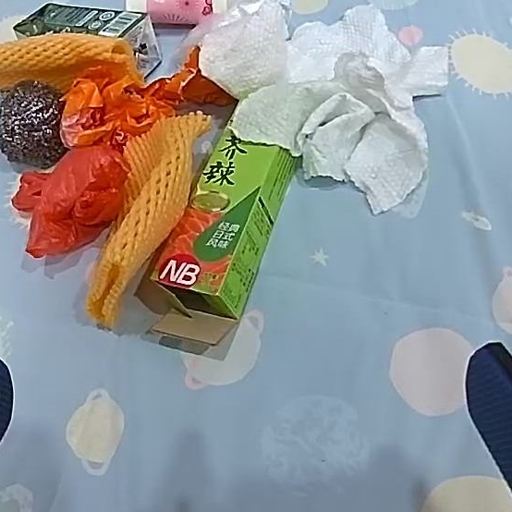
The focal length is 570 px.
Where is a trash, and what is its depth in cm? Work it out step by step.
Position in the image: (178, 123)
Edge pixels: (111, 326), (174, 116)
Size in the image = √((174 − 111)² + (326 − 116)²) = 219 px
Physical size ≈ 12.4 cm
Distance = focal length × physical size / size in the image = 570 × 12.4 / 219 = 32.3 cm
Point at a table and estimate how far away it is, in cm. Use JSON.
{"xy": [465, 234], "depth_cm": 30.4}
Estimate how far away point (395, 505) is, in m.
0.22
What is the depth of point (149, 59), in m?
0.43
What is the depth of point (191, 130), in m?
0.33
